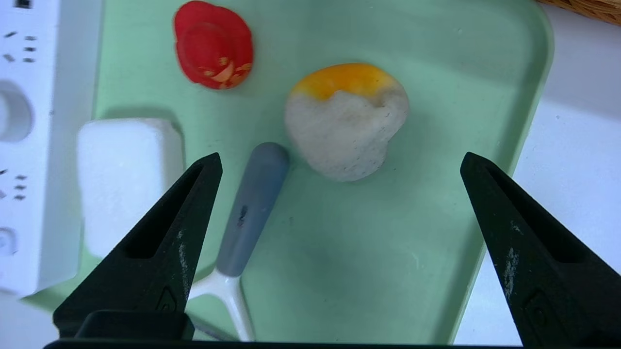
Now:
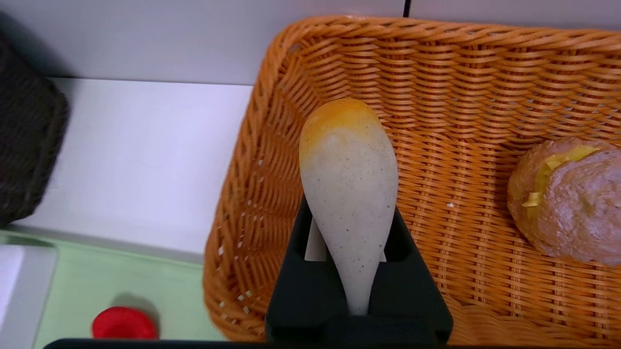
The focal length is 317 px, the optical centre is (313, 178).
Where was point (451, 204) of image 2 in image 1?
out of view
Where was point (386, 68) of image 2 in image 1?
out of view
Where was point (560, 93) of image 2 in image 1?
out of view
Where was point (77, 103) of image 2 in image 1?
out of view
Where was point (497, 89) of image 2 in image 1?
out of view
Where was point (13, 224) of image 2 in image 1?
out of view
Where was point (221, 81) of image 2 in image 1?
out of view
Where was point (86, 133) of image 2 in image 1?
out of view
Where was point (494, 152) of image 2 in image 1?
out of view
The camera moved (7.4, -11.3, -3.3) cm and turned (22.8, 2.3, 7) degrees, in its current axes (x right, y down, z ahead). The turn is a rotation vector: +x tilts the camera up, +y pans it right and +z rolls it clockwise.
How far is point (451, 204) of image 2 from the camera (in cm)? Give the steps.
In image 1: out of view, so can't triangulate
Depth ≈ 23.0 cm
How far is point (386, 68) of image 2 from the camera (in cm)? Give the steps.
In image 1: out of view, so can't triangulate
Depth ≈ 21.0 cm
